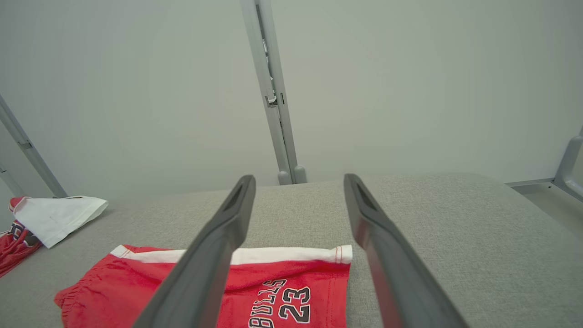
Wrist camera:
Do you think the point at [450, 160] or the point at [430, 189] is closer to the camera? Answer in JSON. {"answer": "point at [430, 189]"}
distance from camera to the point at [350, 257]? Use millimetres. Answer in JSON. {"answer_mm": 230}
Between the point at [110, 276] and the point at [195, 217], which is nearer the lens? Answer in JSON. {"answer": "point at [110, 276]"}
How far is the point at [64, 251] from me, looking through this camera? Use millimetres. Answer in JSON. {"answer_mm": 371}
